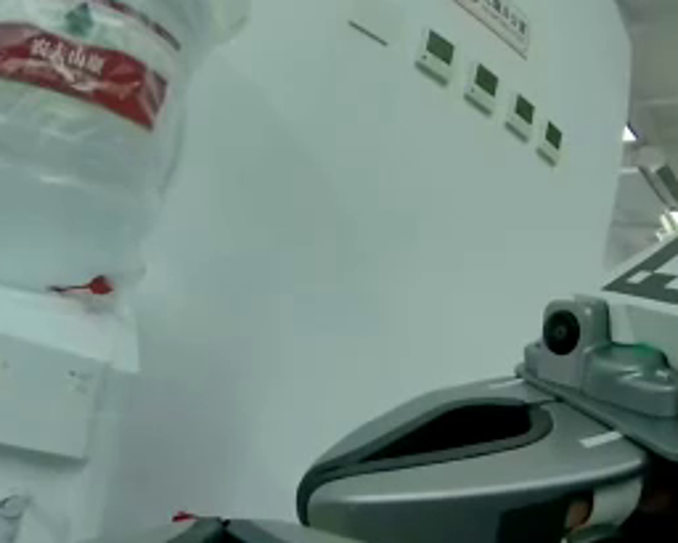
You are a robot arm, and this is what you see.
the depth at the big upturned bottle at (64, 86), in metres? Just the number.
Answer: 0.272
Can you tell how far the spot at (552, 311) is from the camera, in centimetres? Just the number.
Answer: 15.9
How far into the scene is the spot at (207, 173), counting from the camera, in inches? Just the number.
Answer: 22.7
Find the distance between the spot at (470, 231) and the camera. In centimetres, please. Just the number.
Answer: 86.5
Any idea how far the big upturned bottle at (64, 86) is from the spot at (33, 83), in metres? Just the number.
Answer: 0.027
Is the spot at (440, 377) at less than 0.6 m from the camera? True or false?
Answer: False
